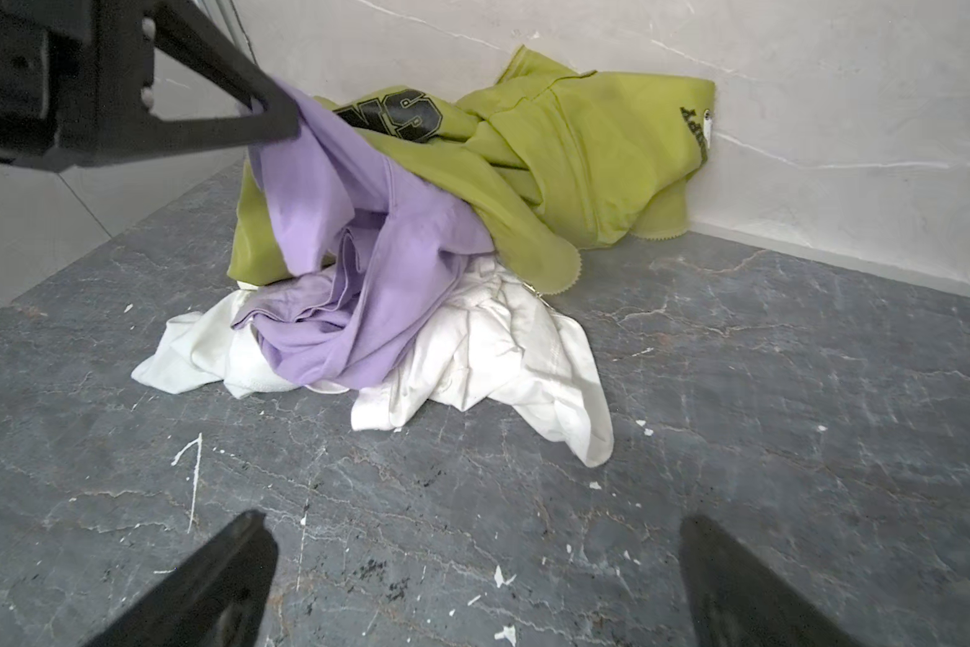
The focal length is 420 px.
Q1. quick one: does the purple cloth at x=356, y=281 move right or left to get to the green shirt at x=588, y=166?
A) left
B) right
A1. B

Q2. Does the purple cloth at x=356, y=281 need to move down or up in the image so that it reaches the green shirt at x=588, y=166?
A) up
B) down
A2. A

